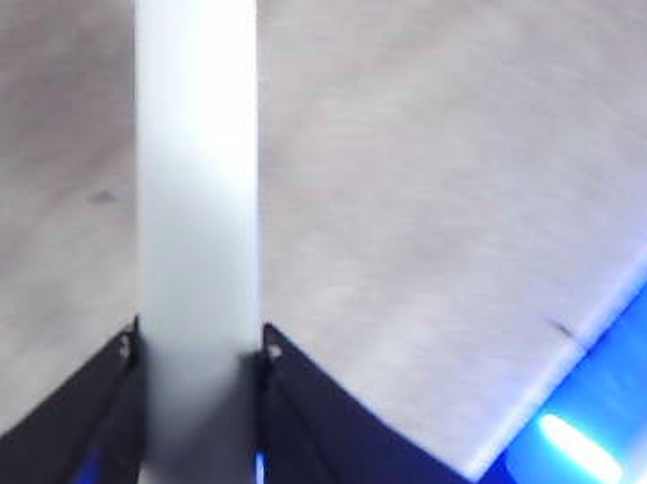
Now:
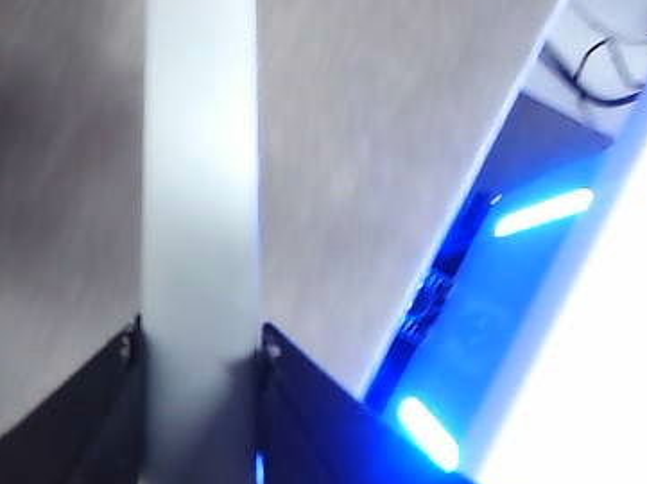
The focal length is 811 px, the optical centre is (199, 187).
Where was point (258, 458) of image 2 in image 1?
moved
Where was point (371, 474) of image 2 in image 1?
on the gripper
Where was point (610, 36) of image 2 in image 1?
out of view
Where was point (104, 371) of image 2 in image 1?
on the gripper
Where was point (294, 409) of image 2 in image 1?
on the gripper
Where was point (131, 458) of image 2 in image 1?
on the gripper
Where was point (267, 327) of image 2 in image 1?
on the gripper
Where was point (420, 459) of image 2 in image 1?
on the gripper
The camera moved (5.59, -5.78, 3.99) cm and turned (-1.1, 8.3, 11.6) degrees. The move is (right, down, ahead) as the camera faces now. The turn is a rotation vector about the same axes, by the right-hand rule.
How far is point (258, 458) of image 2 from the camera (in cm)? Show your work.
Match in image 1: it moved, so can't triangulate
Depth by eye: about 11.8 cm
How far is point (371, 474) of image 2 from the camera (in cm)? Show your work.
Match in image 1: it moves with the camera, so can't triangulate
Depth by eye: about 8.5 cm
